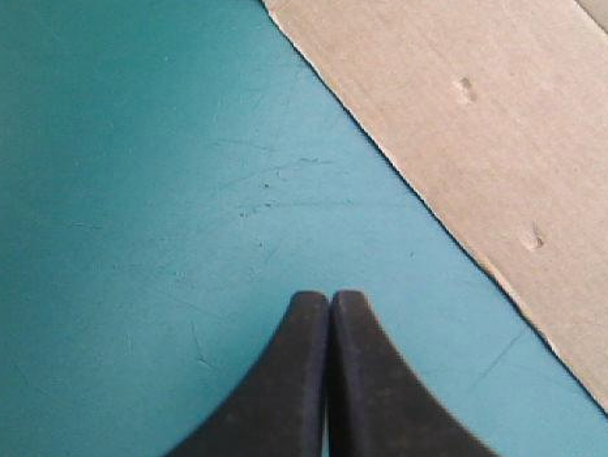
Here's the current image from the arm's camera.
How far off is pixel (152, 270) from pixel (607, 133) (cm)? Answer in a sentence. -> Measured point to point, pixel (607, 133) and pixel (152, 270) are 20.4 centimeters apart.
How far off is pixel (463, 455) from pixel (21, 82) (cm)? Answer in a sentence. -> Measured point to point, pixel (21, 82) and pixel (463, 455) are 26.5 centimeters apart.
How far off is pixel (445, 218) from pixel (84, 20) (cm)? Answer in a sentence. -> Measured point to point, pixel (84, 20) and pixel (445, 218) are 18.1 centimeters apart.
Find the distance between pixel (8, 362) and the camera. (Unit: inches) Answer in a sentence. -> Pixel (8, 362) sits 10.5 inches from the camera.
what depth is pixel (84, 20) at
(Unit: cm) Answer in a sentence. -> Pixel (84, 20) appears at a camera distance of 28.2 centimeters.
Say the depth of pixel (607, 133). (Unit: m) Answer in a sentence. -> The distance between the lens and pixel (607, 133) is 0.277 meters.
